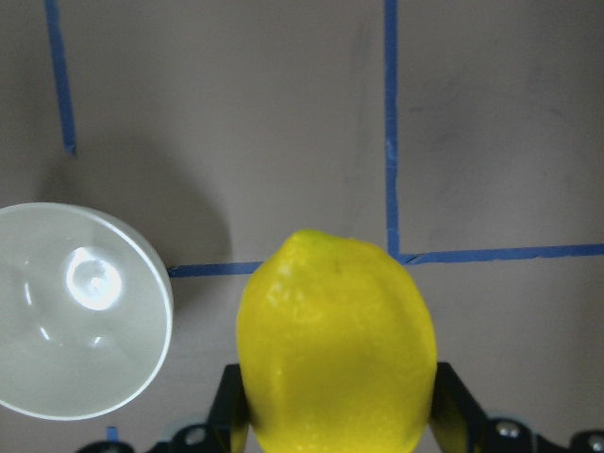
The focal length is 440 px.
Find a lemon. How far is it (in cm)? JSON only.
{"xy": [336, 343], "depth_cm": 13.2}
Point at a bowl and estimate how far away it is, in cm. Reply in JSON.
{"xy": [87, 307], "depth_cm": 35.3}
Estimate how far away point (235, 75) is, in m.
0.324
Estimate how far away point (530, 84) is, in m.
0.335
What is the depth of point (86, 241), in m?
0.339
